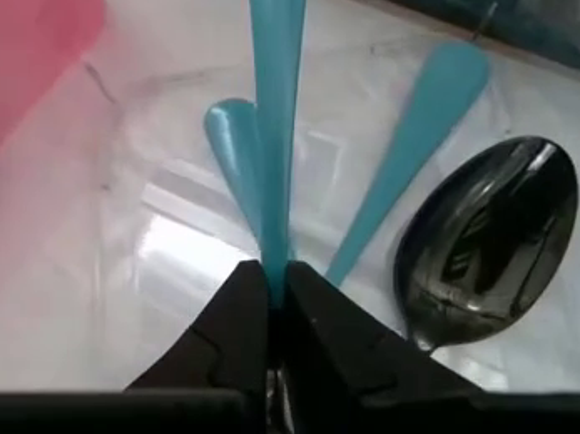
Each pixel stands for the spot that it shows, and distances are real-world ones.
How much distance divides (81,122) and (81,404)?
192mm

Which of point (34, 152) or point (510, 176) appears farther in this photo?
point (34, 152)

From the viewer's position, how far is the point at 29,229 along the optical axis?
192 mm

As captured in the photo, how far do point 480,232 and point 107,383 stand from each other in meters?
0.130

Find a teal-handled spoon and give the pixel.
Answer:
[273,57]

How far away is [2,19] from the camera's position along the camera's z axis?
0.541 ft

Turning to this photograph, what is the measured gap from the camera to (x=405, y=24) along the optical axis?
0.221 m

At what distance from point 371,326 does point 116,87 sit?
16.9cm

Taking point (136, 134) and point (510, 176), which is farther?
point (136, 134)

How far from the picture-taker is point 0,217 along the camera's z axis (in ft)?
0.633

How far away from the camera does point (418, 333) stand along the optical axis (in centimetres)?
16.9

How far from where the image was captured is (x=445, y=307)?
166 millimetres

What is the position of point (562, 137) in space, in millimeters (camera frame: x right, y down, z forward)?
(99, -30, 210)

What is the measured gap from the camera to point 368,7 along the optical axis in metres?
0.222

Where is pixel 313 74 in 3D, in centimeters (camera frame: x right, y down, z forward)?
(0.9, -5.7, 21.4)

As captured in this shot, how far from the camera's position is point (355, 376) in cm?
6.4

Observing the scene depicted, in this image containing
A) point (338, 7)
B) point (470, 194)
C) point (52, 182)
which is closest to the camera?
point (470, 194)

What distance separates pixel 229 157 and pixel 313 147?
0.106ft

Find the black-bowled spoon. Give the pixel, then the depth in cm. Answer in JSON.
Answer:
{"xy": [480, 231], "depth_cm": 16.9}
